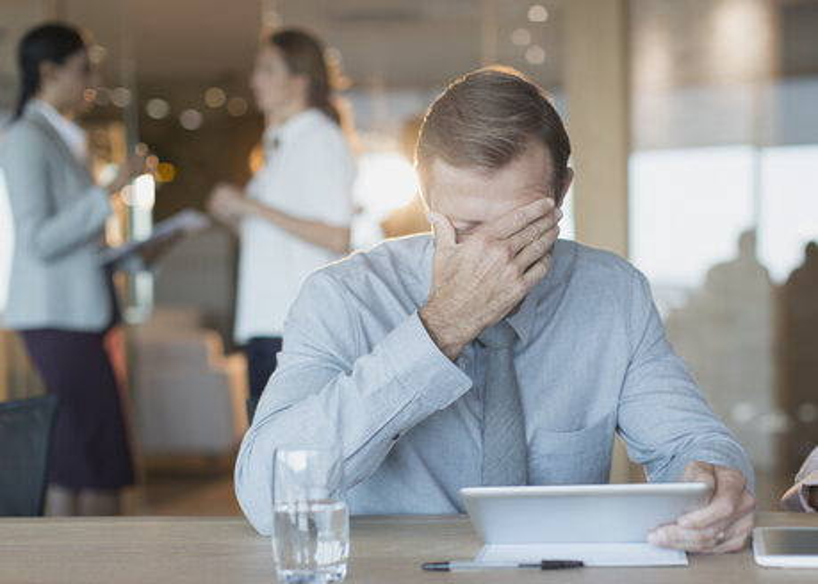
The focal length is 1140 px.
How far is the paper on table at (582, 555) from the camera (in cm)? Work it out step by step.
Edge pixels: (476, 555), (686, 554)
Physical size parallel to the image plane: about 22.5 cm
Apparent size = sqrt((686 - 476)^2 + (555 - 554)^2) = 210 px
Depth = focal length * physical size / apparent size = 1140 * 22.5 / 210 = 122.1 cm
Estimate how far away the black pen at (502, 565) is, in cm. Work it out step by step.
Edge pixels: (421, 566), (584, 564)
Physical size parallel to the image plane: about 16.8 cm
Apparent size = sqrt((584 - 421)^2 + (566 - 564)^2) = 163 px
Depth = focal length * physical size / apparent size = 1140 * 16.8 / 163 = 117.5 cm
